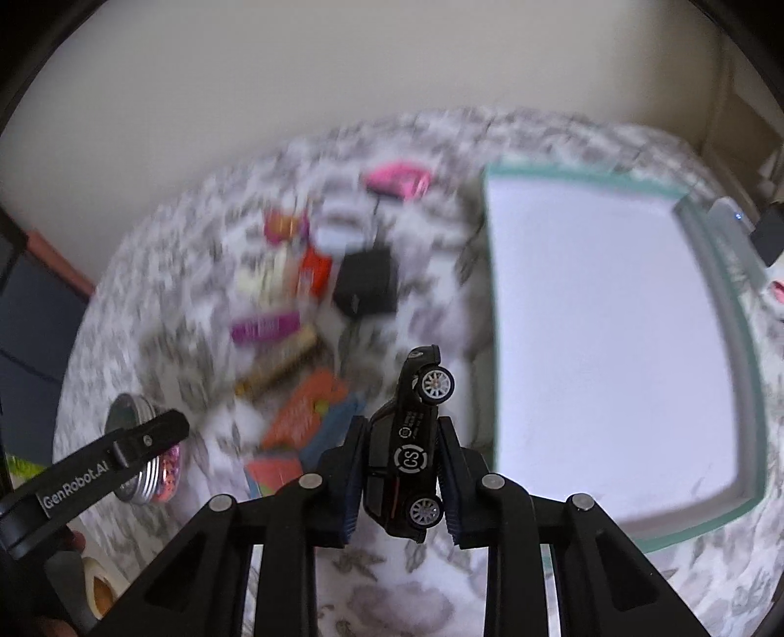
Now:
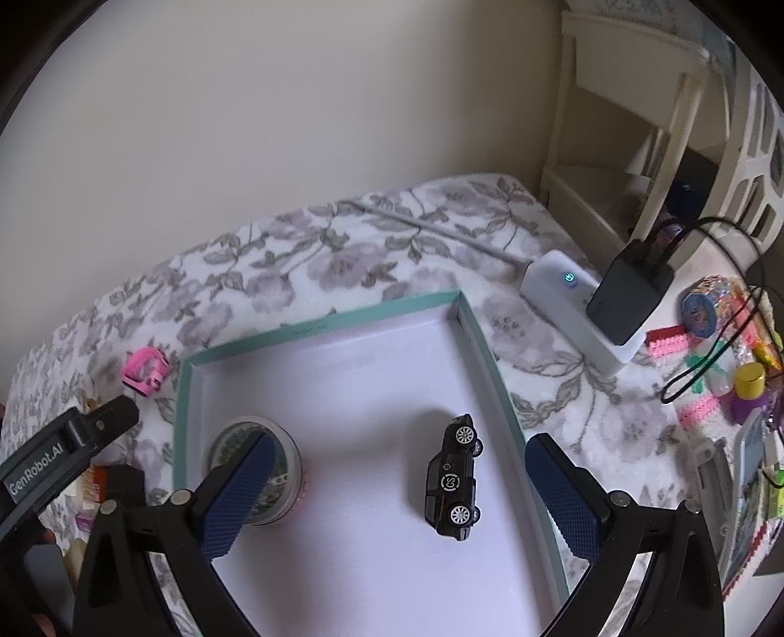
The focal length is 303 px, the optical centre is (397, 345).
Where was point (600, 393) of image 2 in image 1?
[757, 297]
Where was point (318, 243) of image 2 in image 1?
[564, 135]
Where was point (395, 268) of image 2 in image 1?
[631, 171]
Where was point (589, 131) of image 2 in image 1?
out of view
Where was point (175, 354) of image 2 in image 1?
[440, 173]
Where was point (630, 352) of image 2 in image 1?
[772, 274]
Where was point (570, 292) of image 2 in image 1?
[739, 224]
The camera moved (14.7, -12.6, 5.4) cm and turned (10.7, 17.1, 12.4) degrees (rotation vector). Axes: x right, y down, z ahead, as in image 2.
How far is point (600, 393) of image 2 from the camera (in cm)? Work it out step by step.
In image 1: (757, 297)
Lens distortion: too large to triangulate
Depth by eye ≈ 19.5 cm
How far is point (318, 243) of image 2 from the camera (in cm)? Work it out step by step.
In image 1: (564, 135)
Lens distortion: too large to triangulate
Depth by eye ≈ 30.2 cm
